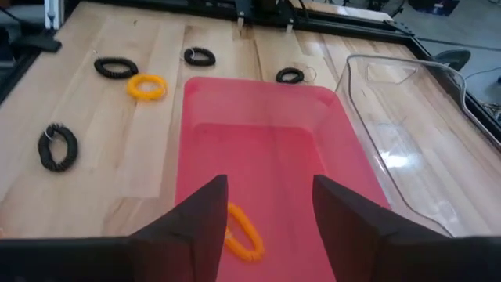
Report the distance the orange spring keychain at <251, 255> lies ahead of the fingertips along the gripper's heading. (in centimetres) Roughly is fine. Number only. -> 9
In the wrist view, how should the gripper be shifted to sit in line with the orange spring keychain at <251, 255> (centimetres)? Roughly is fine. Number only. Positive means right and down. -> -1, 13
Project the fingertip-to-black spring keychain at <55, 167> vector onto the approach axis: how long is it (centimetres)? Roughly is fine. Number only. -> 14
Where is the black spring keychain at <55, 167> left-right relative to the gripper fingers, and how far (centimetres)? Roughly is fine. Number only. Use signs: + is right. -> -21
